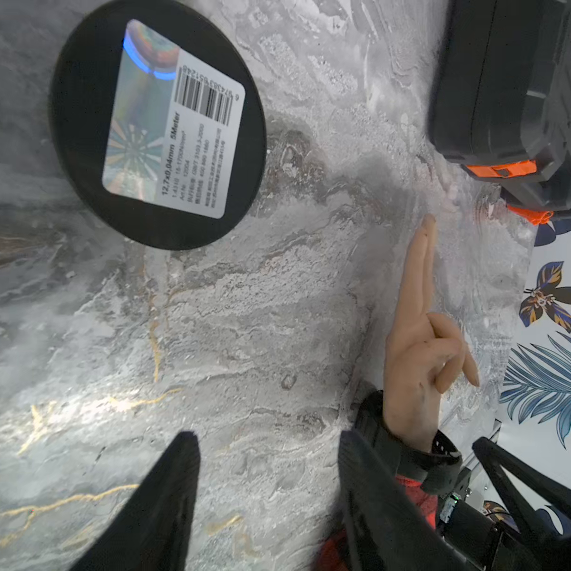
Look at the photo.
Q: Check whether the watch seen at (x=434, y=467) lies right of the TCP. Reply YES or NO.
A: YES
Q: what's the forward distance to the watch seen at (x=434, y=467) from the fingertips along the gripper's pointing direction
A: Approx. 0.095m.
